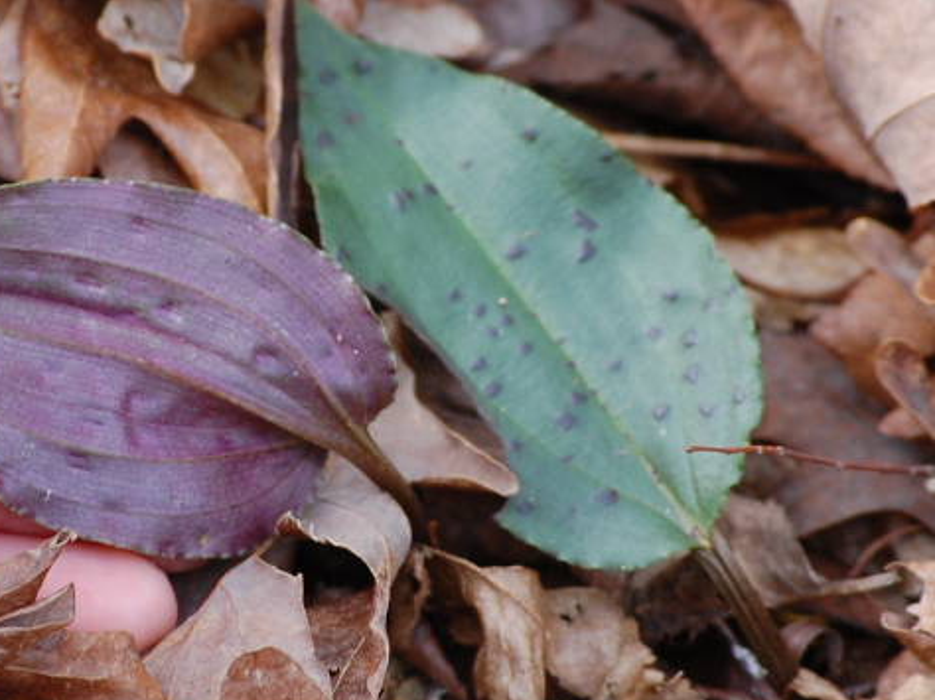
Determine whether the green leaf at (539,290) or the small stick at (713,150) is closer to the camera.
The green leaf
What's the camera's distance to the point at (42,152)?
0.211 m
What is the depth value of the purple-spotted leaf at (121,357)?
0.191 m
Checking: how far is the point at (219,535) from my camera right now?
0.193 m
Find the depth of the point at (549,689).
0.196 m
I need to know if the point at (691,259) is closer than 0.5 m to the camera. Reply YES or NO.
YES
